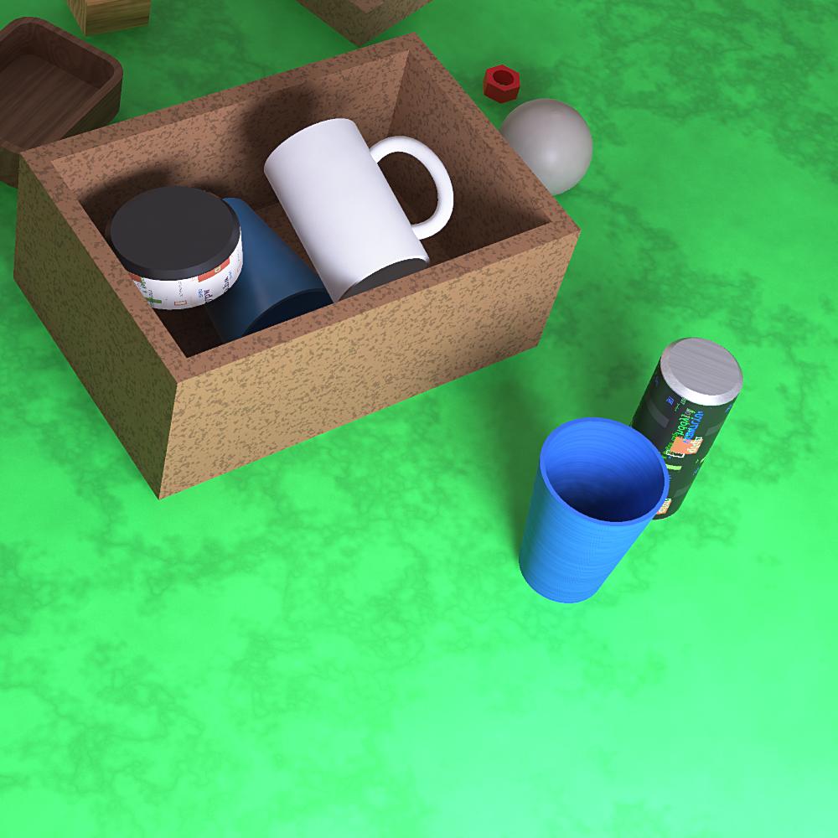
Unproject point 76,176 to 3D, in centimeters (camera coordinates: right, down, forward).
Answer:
(-21.8, -15.4, 127.9)

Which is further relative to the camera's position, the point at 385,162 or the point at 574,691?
the point at 385,162

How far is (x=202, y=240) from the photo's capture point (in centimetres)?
125.4

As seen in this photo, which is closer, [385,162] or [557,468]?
[557,468]

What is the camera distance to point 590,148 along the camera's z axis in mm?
1456

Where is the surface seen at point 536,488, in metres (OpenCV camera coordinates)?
(0.071, 0.042, 1.215)

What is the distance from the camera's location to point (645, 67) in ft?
5.25

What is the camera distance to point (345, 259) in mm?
1254

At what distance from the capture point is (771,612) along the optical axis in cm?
130.0

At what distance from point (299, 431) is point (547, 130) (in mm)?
305

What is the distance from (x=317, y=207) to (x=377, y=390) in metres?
0.13

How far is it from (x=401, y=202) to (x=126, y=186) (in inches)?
8.88

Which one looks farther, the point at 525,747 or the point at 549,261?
the point at 549,261

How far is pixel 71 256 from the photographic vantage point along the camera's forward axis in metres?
1.24

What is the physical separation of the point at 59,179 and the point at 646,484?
409mm

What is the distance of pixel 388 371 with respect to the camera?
4.278ft

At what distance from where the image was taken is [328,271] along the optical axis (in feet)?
4.15
